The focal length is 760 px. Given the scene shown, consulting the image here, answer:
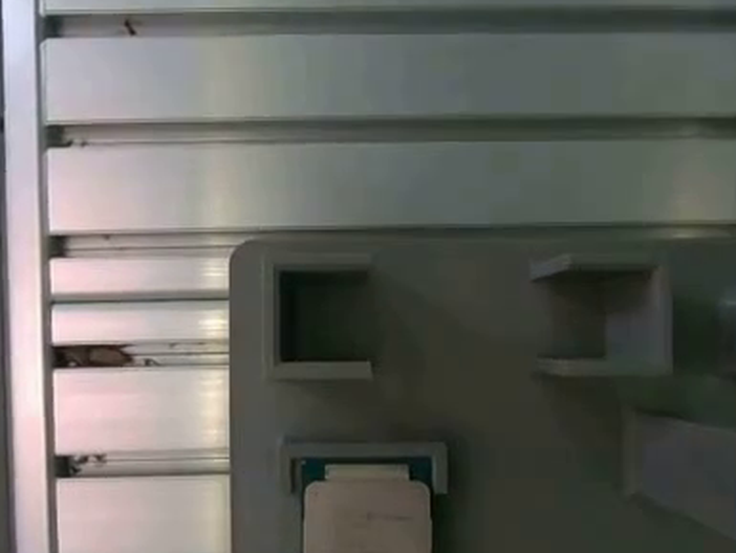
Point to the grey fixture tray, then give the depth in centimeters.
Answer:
[585, 498], 27.0 centimeters

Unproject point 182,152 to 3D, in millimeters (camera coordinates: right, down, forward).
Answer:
(-67, -44, 274)

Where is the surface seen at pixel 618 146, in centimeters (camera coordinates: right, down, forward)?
(9.2, -4.7, 28.6)

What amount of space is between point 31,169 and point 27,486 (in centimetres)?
11.4

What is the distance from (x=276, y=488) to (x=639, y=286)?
14.0cm

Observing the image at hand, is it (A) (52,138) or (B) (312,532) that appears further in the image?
(A) (52,138)

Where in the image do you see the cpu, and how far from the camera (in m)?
(364, 536), 0.249 m

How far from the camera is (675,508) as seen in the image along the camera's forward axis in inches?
9.38

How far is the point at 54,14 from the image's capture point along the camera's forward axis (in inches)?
10.83

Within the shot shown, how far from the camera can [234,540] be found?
259 millimetres

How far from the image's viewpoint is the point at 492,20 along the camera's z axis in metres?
0.286

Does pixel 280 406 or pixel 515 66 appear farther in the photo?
pixel 515 66

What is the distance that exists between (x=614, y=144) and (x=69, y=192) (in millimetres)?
199

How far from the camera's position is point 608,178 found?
0.285 metres

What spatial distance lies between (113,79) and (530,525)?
22.0 cm

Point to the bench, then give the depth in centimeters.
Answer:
[490, 77], 28.4 centimeters

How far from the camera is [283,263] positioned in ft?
0.760

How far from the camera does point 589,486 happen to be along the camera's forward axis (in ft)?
0.888

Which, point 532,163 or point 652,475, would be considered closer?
point 652,475

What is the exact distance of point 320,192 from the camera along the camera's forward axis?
276mm
